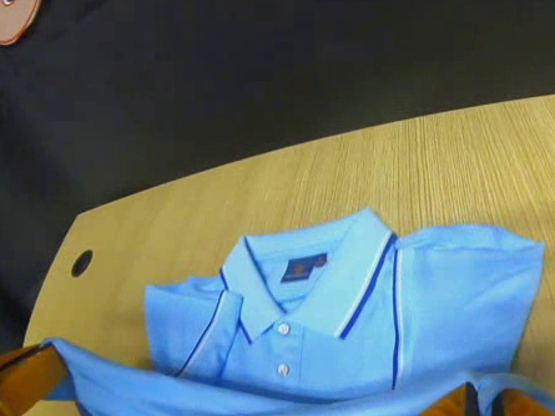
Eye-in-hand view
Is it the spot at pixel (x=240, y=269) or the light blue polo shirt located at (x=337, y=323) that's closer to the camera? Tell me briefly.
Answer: The nearer one is the light blue polo shirt located at (x=337, y=323).
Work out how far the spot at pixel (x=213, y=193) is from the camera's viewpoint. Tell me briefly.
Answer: It's 19.3 inches away.
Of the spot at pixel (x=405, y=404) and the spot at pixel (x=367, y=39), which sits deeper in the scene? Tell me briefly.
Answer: The spot at pixel (x=367, y=39).
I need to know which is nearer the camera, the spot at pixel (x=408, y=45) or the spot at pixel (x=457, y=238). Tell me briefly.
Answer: It looks like the spot at pixel (x=457, y=238) is nearer.
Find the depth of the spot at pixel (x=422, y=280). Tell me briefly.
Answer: 10.0 inches or so.
